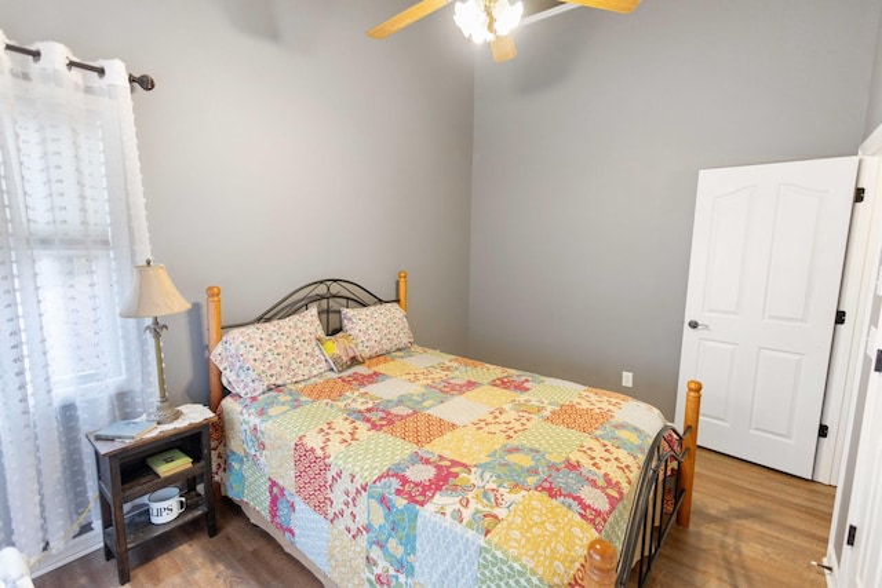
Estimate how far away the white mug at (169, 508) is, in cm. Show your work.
Endpoints: (147, 504), (186, 504)
Actual size ≈ 18.7 cm
Apparent size = 186 − 147 = 39 px
Focal length ≈ 440 px
Depth = focal length × actual size / apparent size = 440 × 18.7 / 39 = 211.0 cm
